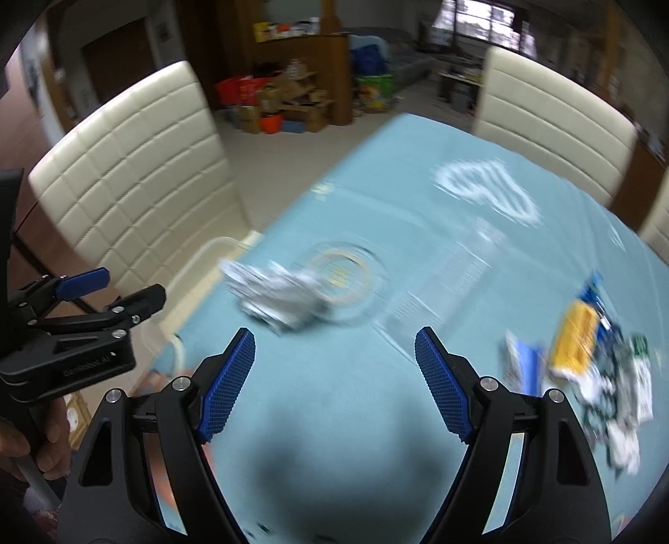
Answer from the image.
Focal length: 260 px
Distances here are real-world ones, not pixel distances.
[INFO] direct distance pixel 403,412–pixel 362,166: 0.306 m
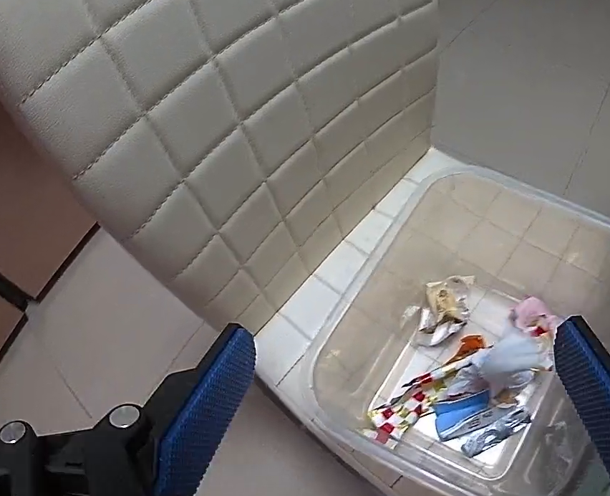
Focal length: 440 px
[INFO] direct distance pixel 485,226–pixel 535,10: 1.579 m
